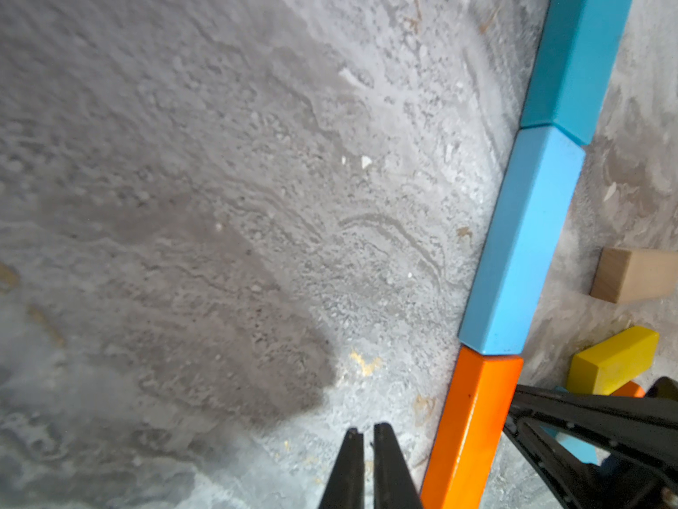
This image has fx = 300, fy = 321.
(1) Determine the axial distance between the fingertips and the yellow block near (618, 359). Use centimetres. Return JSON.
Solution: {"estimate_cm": 8.5}
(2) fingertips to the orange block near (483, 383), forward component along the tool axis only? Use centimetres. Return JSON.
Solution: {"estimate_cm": 2.9}
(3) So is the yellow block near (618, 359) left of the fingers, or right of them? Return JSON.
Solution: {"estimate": "right"}
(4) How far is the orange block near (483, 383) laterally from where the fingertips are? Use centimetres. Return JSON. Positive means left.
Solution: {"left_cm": -4.9}
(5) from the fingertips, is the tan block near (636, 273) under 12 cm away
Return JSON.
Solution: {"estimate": false}
